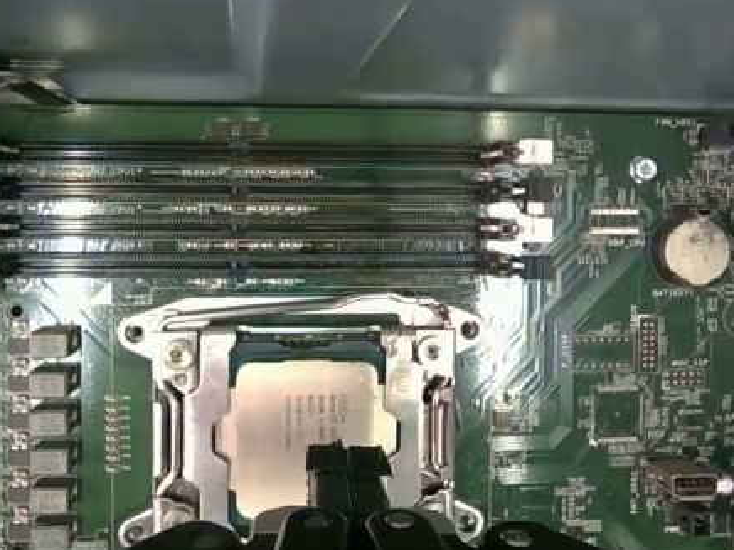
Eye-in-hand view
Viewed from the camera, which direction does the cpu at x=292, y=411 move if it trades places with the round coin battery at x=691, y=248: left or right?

right

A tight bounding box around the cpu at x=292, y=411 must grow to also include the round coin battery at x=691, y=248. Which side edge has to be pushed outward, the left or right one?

right

